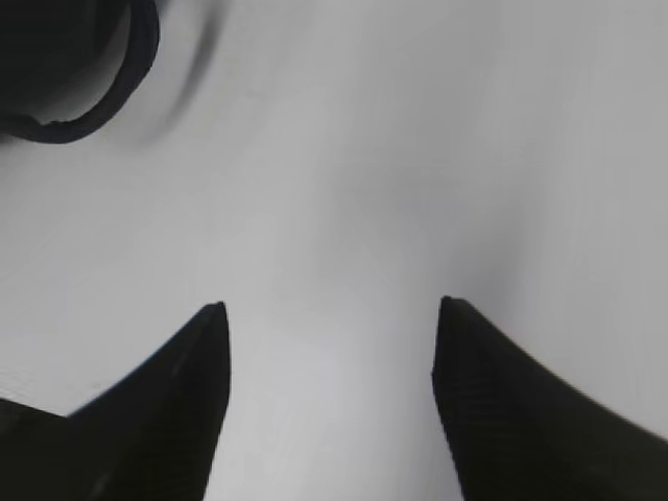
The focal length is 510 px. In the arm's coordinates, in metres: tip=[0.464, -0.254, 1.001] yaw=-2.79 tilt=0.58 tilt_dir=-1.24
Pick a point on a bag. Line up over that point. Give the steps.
Bag: at (52, 39)
Where the gripper would land: (321, 319)
Gap right in the image ~ -0.154 m
Gap up in the image ~ 0.162 m
Image right, in the arm's axes = (cos(yaw), sin(yaw)) = (cos(-2.79), sin(-2.79)) = (-0.939, -0.344)
Image up, in the arm's axes = (-sin(yaw), cos(yaw)) = (0.344, -0.939)
Move = gap right * image right + gap up * image up = -0.154 * (-0.939, -0.344) + 0.162 * (0.344, -0.939) = (0.200, -0.099) m
New position = tip + move = (0.464, -0.254) + (0.200, -0.099) = (0.664, -0.353) m
Distance to move = sqrt(0.200**2 + (-0.099)**2) = 0.223 m
Lined up to begin with (within 0.02 m)? 0.223 >= 0.02, so no
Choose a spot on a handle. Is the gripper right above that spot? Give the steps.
Handle: at (144, 21)
Where the gripper would land: (321, 319)
Gap right in the image ~ -0.091 m
Gap up in the image ~ 0.157 m
Image right, in the arm's axes = (cos(yaw), sin(yaw)) = (cos(-2.79), sin(-2.79)) = (-0.939, -0.344)
Image up, in the arm's axes = (-sin(yaw), cos(yaw)) = (0.344, -0.939)
Move = gap right * image right + gap up * image up = -0.091 * (-0.939, -0.344) + 0.157 * (0.344, -0.939) = (0.139, -0.116) m
New position = tip + move = (0.464, -0.254) + (0.139, -0.116) = (0.603, -0.370) m
Distance to move = sqrt(0.139**2 + (-0.116)**2) = 0.181 m
Lined up (within 0.02 m)? 0.181 >= 0.02, so no
